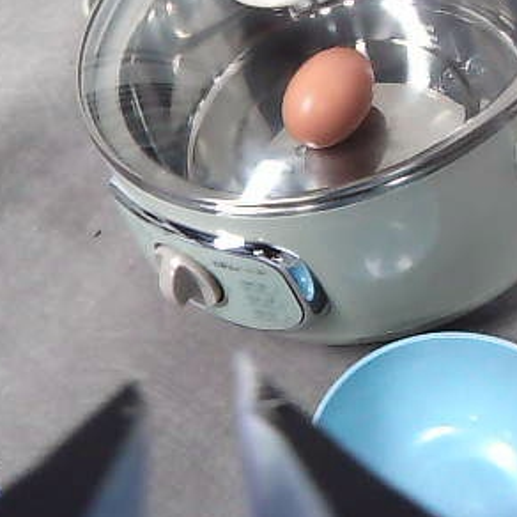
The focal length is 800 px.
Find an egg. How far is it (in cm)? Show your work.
Pixel: (324, 107)
Endpoints: (327, 50), (327, 146)
Apparent size = 146 - 50 = 96 px
Physical size ≈ 4.9 cm
Depth = focal length · physical size / apparent size = 800 · 4.9 / 96 = 40.8 cm
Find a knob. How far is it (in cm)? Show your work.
Pixel: (183, 280)
Endpoints: (157, 268), (222, 300)
Apparent size = √((222 - 157)² + (300 - 268)²) = 72 px
Physical size ≈ 3.4 cm
Depth = focal length · physical size / apparent size = 800 · 3.4 / 72 = 37.8 cm
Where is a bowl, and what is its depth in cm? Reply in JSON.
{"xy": [475, 425], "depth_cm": 36.2}
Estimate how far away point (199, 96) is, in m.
0.47
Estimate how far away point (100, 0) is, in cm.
43.8
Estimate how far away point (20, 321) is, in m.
0.51
